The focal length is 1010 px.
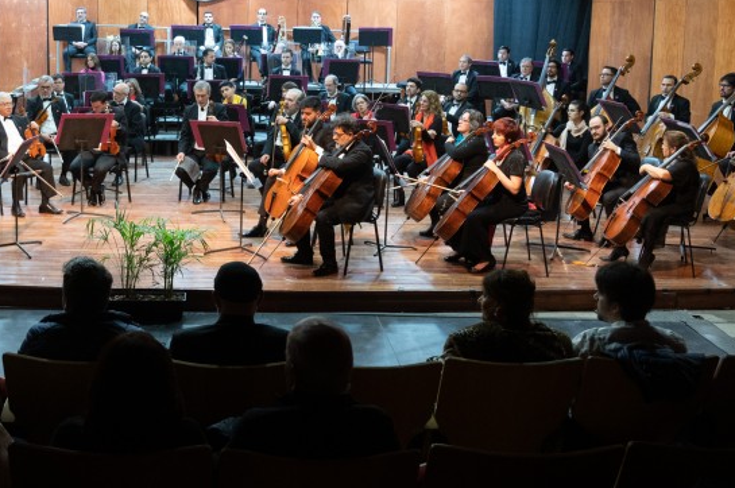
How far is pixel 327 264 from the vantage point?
733 cm

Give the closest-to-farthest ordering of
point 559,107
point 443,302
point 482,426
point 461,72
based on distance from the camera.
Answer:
1. point 482,426
2. point 443,302
3. point 559,107
4. point 461,72

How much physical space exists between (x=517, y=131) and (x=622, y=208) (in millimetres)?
933

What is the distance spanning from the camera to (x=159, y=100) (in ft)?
43.5

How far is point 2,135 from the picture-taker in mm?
8661

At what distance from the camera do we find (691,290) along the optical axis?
7313mm

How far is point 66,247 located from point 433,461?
5.82 m

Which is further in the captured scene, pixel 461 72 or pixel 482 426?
pixel 461 72

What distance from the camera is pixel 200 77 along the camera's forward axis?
13558mm

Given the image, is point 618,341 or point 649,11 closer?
point 618,341

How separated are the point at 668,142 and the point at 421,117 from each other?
7.38 ft

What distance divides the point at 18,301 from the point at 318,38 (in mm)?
8688

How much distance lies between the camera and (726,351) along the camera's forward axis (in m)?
6.42

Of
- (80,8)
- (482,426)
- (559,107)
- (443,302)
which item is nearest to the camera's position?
(482,426)

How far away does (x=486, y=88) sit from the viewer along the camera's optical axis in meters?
11.3

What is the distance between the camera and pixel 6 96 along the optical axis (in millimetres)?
8686

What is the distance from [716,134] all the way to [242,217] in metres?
4.32

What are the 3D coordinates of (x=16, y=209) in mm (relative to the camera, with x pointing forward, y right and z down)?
(8152, -2909, -274)

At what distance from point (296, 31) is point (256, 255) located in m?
7.14

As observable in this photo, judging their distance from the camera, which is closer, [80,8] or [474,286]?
[474,286]

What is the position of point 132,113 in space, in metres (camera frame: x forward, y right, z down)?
(10.65, -2.52, -1.40)

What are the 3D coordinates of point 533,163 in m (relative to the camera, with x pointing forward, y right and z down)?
(8.25, 1.30, -0.65)

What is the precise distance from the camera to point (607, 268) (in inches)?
156
